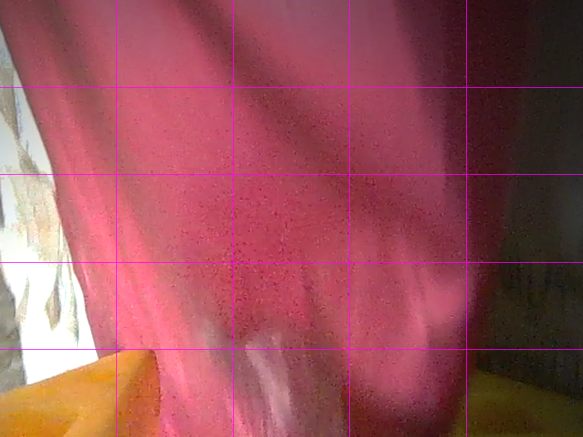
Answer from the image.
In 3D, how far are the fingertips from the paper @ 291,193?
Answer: 36 millimetres.
